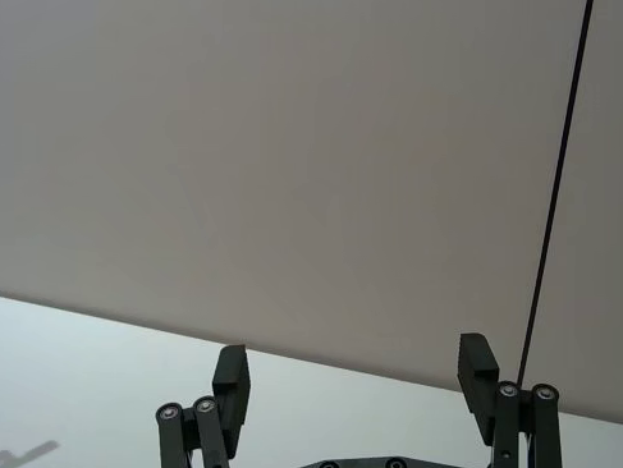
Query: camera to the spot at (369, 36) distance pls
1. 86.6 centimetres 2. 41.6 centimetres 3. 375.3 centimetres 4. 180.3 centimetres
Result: 2
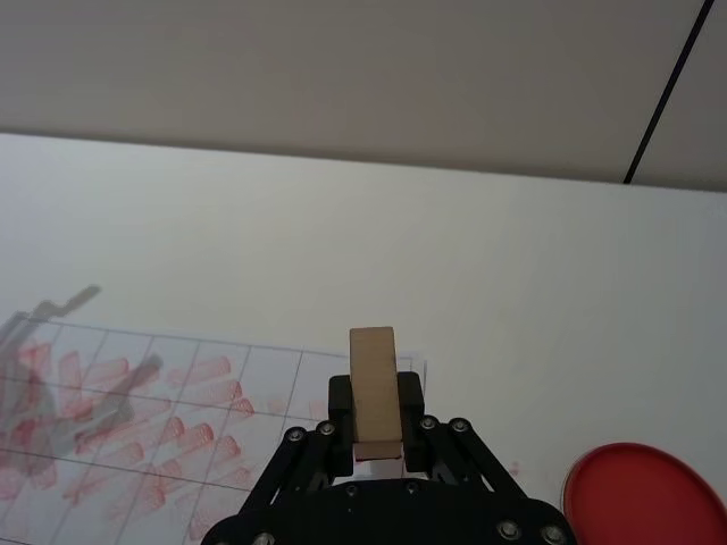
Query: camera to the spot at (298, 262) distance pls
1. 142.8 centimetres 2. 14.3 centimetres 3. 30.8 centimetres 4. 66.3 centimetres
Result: 3
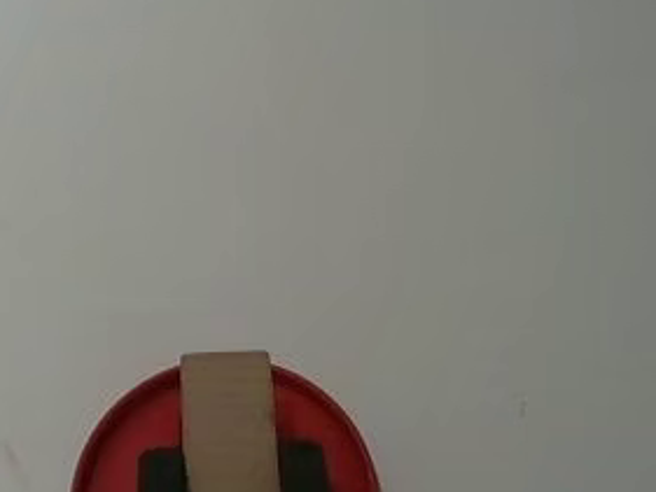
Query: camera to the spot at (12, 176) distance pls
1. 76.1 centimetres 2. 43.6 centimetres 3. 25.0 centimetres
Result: 3
